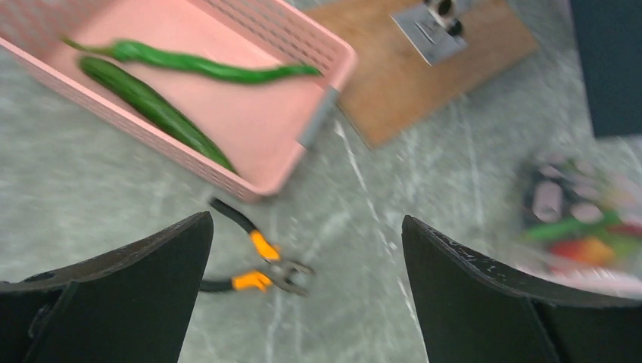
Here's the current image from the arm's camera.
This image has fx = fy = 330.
Projected onto the approach axis, the distance from the fingertips to the pink basket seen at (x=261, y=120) comes to 0.232 m.
Relative to the jaws, the side-to-side position of the pink basket is 0.068 m left.
